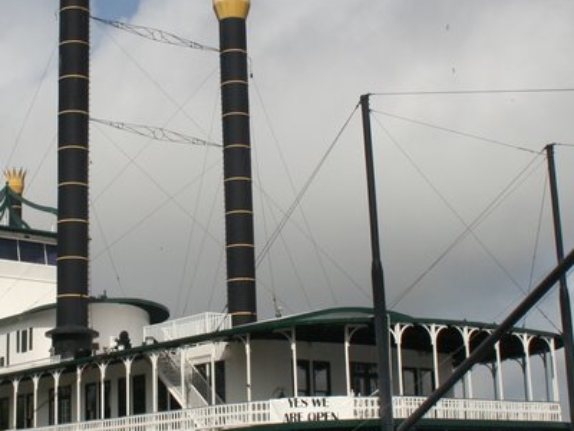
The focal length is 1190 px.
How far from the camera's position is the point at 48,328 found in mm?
38159

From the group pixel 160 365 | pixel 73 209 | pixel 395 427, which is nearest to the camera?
pixel 395 427

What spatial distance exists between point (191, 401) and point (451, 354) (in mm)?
7017

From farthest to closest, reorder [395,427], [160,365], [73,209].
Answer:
[73,209]
[160,365]
[395,427]

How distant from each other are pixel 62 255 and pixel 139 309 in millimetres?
3295

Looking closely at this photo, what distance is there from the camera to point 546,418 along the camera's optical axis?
95.9 feet

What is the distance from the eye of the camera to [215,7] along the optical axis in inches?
1749

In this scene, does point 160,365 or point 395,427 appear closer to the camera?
point 395,427

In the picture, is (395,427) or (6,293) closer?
(395,427)

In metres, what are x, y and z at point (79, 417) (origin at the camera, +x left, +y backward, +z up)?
(5.65, -32.05, -5.50)

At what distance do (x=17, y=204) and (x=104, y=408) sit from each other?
15.0m

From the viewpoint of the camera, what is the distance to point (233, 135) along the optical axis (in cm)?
4191

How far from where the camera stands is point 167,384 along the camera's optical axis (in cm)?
3098

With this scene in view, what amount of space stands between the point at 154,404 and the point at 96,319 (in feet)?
23.2

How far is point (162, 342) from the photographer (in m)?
30.4

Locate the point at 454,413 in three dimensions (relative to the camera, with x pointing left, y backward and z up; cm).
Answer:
(-378, -2757, -450)

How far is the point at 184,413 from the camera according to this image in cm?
2750

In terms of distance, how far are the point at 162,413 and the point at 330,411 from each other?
14.4 feet

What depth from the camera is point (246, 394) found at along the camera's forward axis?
29845 millimetres

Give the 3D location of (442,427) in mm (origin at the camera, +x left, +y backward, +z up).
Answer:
(-3458, -27088, -4745)

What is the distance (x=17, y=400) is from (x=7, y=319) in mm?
3201

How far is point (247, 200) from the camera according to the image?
40751 mm

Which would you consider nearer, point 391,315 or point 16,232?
point 391,315
